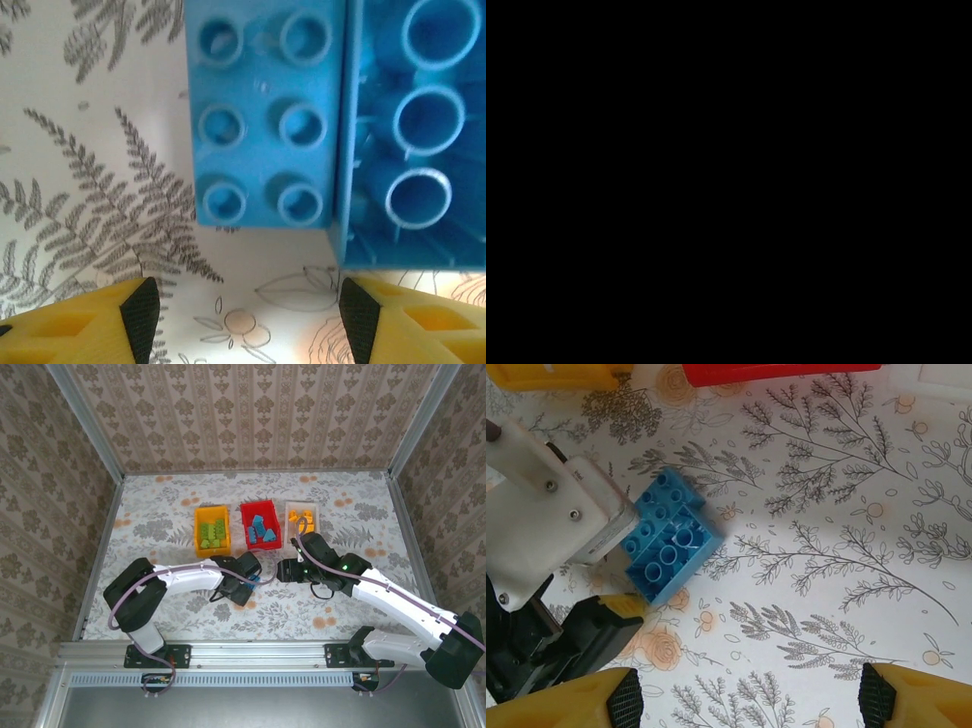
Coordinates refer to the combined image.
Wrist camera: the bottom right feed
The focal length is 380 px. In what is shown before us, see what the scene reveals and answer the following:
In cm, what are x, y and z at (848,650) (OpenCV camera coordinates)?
(7.1, 6.2, 22.4)

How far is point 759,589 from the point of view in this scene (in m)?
0.248

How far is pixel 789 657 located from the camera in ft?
0.778

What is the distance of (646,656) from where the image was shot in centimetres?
27.7

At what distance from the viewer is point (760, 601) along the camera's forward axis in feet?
0.810

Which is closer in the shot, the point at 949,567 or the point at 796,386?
the point at 949,567

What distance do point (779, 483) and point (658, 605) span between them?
123 millimetres

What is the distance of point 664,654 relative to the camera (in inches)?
10.69

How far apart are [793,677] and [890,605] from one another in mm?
75

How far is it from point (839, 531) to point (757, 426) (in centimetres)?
9.1

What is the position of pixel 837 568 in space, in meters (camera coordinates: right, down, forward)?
(0.067, 0.014, 0.229)

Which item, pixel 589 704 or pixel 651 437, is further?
pixel 651 437

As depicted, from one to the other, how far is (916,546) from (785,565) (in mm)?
79

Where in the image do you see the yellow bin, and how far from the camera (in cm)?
(539,371), 28.8 cm

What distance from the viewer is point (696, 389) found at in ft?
0.908

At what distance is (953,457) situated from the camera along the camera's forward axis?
208 mm

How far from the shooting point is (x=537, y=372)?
11.41 inches

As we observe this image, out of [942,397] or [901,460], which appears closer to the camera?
[942,397]
